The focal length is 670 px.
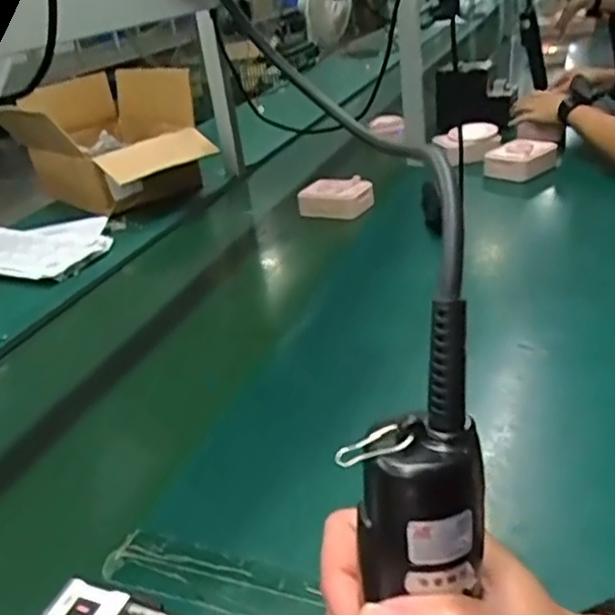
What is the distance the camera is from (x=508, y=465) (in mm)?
619

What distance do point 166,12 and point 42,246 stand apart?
0.79 meters

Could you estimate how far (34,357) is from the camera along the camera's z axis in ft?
2.87

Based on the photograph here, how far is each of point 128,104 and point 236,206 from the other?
1.333 feet

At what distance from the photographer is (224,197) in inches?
61.52

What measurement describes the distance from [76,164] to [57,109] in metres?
0.54

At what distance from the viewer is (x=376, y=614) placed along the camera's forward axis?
21.2 cm

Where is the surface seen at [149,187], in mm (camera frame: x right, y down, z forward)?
(-329, -250, 1390)

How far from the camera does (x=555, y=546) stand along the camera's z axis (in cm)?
55.2

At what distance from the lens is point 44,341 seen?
872mm

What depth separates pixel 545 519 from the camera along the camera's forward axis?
571mm

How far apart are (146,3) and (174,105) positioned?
100.3cm

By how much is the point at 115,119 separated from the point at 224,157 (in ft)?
1.44

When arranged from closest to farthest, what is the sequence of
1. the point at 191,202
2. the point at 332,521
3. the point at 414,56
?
the point at 332,521 < the point at 414,56 < the point at 191,202

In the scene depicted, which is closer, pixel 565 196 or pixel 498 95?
pixel 565 196

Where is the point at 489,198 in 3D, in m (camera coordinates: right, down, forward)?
(0.349, -0.208, 1.283)

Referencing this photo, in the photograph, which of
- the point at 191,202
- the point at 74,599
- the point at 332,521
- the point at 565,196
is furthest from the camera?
the point at 191,202

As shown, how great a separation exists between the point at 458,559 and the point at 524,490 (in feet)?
1.37

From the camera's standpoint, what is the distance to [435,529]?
0.671 feet

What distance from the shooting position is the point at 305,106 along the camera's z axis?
2.60 metres

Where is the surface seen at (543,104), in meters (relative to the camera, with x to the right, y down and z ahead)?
(0.495, -0.427, 1.412)

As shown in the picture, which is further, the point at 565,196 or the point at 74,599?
the point at 565,196

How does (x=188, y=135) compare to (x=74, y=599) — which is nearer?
(x=74, y=599)
